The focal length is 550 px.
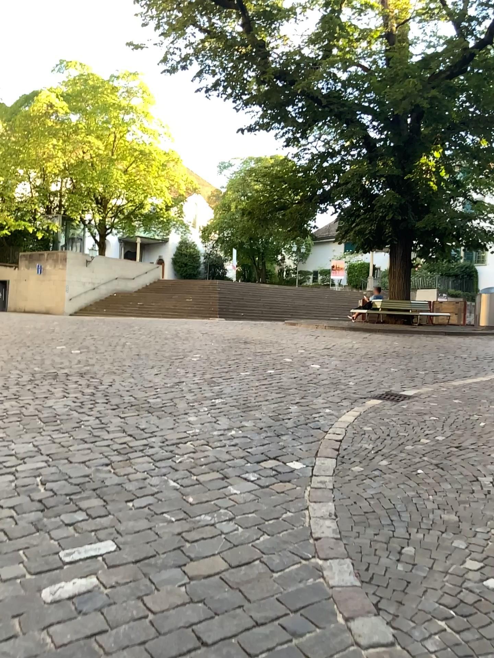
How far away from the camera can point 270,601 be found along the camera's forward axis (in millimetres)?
2363

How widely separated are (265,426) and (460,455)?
1666 millimetres

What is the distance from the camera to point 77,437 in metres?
4.40

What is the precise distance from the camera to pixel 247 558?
8.88 feet

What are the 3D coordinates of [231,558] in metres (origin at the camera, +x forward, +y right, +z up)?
(2.70, -0.07, -1.17)

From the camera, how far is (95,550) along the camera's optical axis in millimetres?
2662

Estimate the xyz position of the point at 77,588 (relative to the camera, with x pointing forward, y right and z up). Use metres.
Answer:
(2.34, -0.72, -1.14)

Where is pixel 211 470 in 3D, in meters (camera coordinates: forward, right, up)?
(3.88, -0.25, -1.06)

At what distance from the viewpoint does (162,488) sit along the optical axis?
138 inches

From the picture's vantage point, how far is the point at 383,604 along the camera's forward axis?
240 centimetres

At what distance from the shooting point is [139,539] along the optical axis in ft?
9.20

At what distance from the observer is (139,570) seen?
2516 mm

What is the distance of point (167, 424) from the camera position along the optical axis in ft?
16.1

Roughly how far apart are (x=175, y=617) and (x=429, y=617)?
1.06 metres
